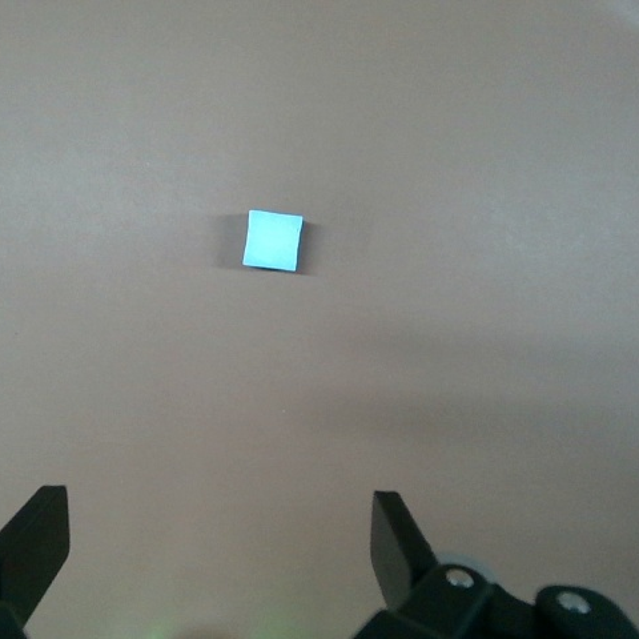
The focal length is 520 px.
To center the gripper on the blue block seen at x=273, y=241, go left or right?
Right, I think.
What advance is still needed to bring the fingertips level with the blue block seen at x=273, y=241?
Estimated 0.424 m.
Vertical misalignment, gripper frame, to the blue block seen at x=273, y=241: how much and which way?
Approximately 0.119 m up.
